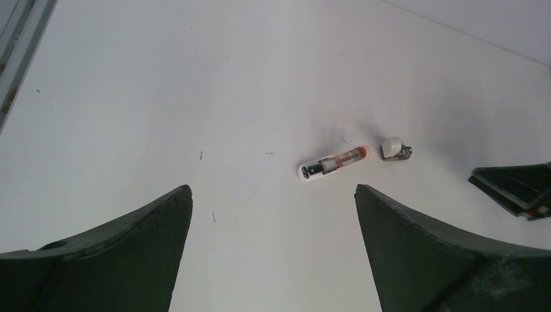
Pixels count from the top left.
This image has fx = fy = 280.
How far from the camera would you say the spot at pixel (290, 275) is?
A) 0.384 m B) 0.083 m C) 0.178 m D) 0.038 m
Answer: A) 0.384 m
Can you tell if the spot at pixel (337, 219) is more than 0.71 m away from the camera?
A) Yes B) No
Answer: B) No
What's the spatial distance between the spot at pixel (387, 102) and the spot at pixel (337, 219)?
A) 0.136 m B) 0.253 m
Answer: B) 0.253 m
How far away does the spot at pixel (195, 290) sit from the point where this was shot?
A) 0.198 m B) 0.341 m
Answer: B) 0.341 m
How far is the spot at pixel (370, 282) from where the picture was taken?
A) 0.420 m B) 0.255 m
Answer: A) 0.420 m
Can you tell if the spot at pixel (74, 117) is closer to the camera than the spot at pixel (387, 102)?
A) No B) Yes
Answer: B) Yes
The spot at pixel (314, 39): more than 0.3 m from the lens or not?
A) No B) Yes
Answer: B) Yes
